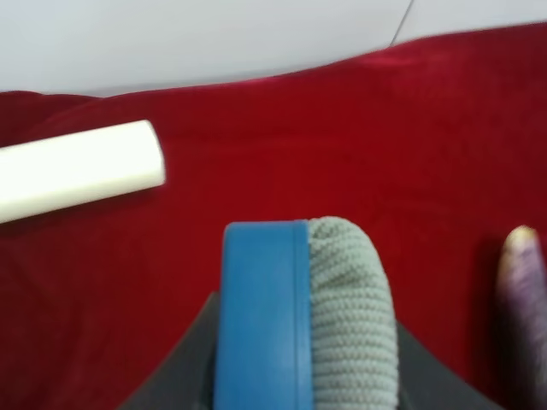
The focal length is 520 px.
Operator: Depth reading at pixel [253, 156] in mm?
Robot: Around 437 mm.
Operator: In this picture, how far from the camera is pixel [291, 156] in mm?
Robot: It's roughly 446 mm from the lens.
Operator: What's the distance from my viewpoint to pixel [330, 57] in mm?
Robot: The depth is 543 mm.
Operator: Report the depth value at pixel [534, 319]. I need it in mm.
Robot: 361 mm, roughly.
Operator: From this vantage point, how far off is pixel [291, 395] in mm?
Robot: 75 mm.
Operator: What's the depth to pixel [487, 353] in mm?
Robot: Depth: 384 mm.
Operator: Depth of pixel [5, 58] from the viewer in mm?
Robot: 401 mm or so.
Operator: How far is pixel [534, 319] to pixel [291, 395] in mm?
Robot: They're about 339 mm apart.
